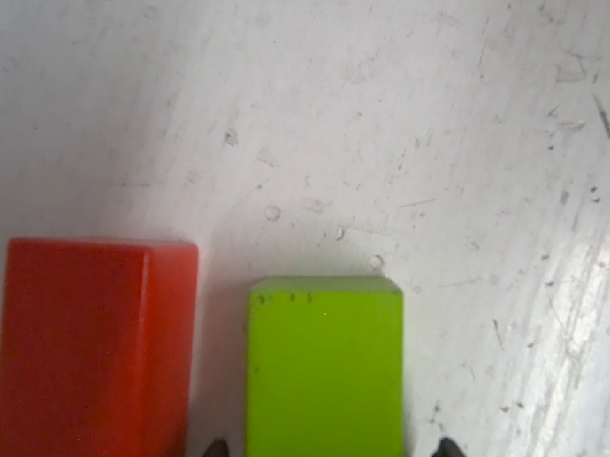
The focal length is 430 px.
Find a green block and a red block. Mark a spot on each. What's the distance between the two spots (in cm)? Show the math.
Green block: at (326, 431), depth ≈ 7.9 cm
Red block: at (99, 300), depth ≈ 8.2 cm
Offset in the image plane ≈ 4.8 cm
Depth offset = 8.2 − 7.9 = 0.3 cm
Distance = √(offset in the image plane² + depth offset²) = √(4.8² + 0.3²) = 4.8 cm
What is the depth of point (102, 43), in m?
0.115
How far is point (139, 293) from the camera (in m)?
0.082
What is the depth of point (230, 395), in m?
0.108
